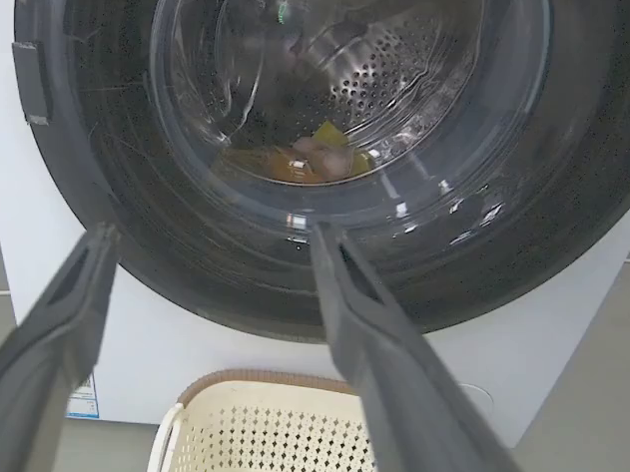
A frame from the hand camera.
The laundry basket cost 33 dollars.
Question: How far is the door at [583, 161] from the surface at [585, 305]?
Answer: approximately 19.8 cm

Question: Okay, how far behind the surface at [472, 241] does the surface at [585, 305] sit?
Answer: approximately 10.2 cm

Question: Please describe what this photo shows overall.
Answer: A front-loading washing machine with a closed, dark-rimmed round door fills most of the view, and a few colourful items can be seen through it. Below it is a cream basket with small holes and a brown rim. Two grey gripper fingers reach in from the bottom of the photo.

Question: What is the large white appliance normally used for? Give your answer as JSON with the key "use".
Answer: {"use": "washing clothes"}

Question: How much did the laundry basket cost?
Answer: The laundry basket cost 33 dollars.

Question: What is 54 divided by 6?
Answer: It is 9.

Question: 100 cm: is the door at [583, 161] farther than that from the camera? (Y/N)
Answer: N

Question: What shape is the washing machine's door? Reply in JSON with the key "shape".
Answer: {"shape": "round"}

